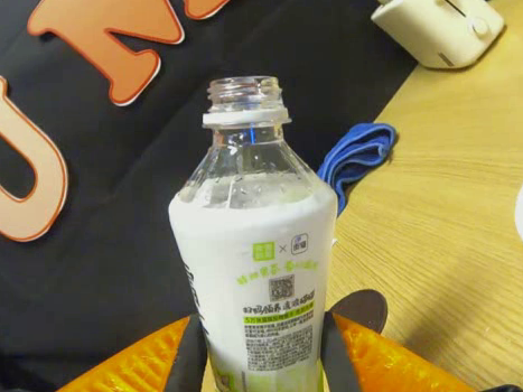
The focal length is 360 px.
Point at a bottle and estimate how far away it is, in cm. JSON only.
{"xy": [252, 207], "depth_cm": 10.1}
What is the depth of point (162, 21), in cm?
55.0
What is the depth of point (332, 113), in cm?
63.7
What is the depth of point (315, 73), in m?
0.62
